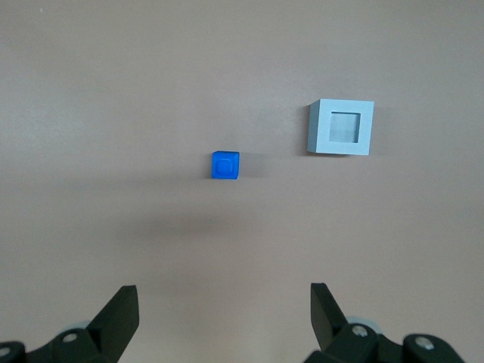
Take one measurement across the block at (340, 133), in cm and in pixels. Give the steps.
True span: about 8.9 cm
Edge pixels: (339, 154), (342, 100)
Apparent span = sqrt((342 - 339)^2 + (154 - 100)^2) = 54 px
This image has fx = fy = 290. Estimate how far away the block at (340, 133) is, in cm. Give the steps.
Depth = focal length * true span / apparent span = 290 * 8.9 / 54 = 47.8 cm
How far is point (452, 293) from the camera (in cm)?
61.3
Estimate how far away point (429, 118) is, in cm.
56.3
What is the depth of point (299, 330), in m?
0.628
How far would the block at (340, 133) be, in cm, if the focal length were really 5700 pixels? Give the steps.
Depth = focal length * true span / apparent span = 5700 * 8.9 / 54 = 939.4 cm
